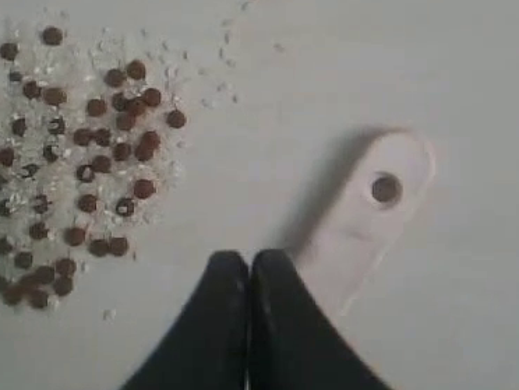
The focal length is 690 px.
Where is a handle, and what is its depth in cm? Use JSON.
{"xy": [367, 213], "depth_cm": 25.1}
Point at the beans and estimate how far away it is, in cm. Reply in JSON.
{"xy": [48, 154], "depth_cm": 30.0}
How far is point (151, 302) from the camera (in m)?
0.283
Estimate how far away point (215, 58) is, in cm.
28.3
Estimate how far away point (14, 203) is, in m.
0.303
